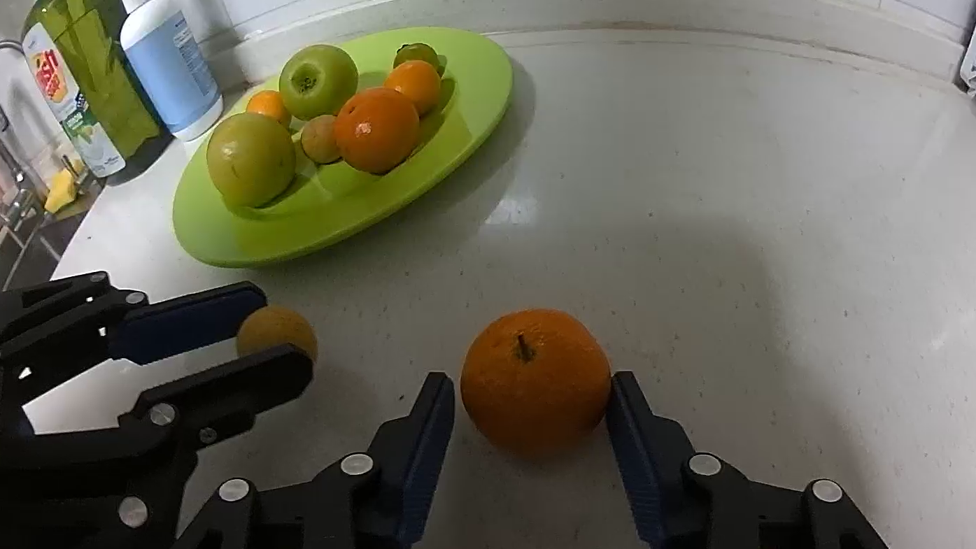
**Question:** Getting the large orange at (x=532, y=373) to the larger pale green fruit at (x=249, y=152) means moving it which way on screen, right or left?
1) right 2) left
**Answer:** 2

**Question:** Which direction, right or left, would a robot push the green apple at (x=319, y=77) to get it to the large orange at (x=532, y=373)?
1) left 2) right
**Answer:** 2

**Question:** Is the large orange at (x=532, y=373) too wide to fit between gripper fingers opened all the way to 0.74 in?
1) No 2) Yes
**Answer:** 2

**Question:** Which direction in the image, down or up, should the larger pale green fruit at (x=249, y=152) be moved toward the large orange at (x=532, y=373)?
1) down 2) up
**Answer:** 1

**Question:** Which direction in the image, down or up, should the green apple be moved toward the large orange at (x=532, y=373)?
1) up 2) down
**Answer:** 2

